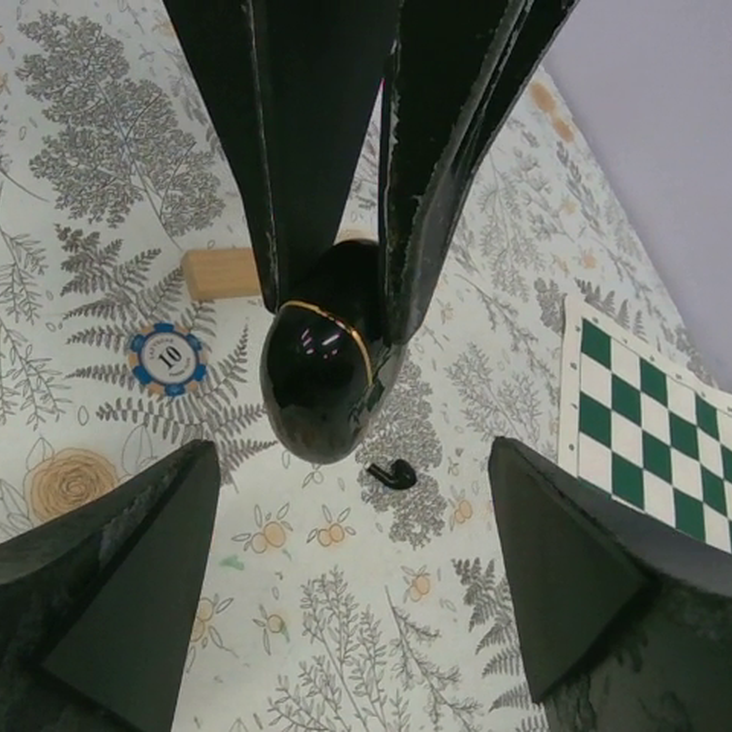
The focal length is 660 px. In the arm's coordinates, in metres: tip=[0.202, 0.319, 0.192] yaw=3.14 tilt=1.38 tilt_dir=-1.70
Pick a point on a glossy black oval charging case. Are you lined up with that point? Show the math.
Glossy black oval charging case: at (328, 362)
Going straight down, the gripper lands at: (351, 454)
Gap right in the picture ≈ -0.017 m
Gap up in the picture ≈ 0.011 m
Picture right, in the arm's axes = (cos(yaw), sin(yaw)) = (cos(3.14), sin(3.14)) = (-1.000, 0.002)
Picture up, in the arm's axes = (-sin(yaw), cos(yaw)) = (-0.002, -1.000)
Move = gap right * picture right + gap up * picture up = -0.017 * (-1.000, 0.002) + 0.011 * (-0.002, -1.000) = (0.017, -0.011) m
New position = tip + move = (0.202, 0.319) + (0.017, -0.011) = (0.219, 0.308) m
Length of the move = sqrt(0.017^2 + (-0.011)^2) = 0.02025 m
Lined up (within 0.02 m)? 0.02025 >= 0.02, so no
